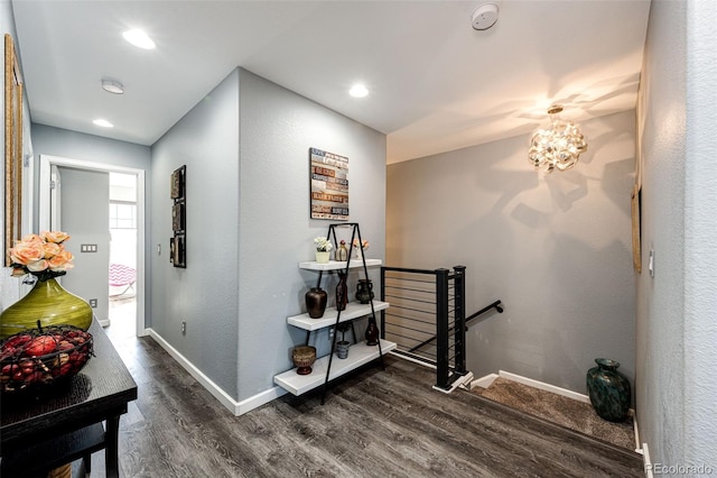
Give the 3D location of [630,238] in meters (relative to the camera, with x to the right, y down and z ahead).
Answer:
(2.68, -0.01, 2.93)

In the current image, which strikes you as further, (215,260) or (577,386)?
(577,386)

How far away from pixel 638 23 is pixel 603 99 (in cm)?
113

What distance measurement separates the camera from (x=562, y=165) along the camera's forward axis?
2.67 m

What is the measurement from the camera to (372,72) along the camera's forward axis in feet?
7.43

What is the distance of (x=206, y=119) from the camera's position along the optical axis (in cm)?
259

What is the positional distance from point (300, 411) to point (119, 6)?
2777 millimetres

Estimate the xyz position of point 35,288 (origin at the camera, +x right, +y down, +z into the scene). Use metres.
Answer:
(-1.24, 0.19, 1.14)

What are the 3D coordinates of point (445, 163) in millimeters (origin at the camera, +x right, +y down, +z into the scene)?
(1238, -1078, 4242)

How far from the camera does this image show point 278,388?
2414mm

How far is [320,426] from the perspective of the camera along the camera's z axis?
206cm

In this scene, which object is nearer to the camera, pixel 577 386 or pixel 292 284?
pixel 292 284

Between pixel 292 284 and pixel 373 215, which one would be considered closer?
pixel 292 284

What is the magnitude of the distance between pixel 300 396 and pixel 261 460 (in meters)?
0.69

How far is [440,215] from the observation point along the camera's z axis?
4.28m

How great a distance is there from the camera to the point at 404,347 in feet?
14.9

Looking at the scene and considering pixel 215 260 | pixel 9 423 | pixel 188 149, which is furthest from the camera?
pixel 188 149

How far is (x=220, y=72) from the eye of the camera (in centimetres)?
224

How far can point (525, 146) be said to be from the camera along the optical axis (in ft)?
11.6

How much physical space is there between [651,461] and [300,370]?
2194 millimetres

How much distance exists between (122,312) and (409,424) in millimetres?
5509

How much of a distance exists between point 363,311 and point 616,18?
2635 millimetres

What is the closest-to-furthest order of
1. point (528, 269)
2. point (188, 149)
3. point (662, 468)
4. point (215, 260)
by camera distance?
point (662, 468)
point (215, 260)
point (188, 149)
point (528, 269)
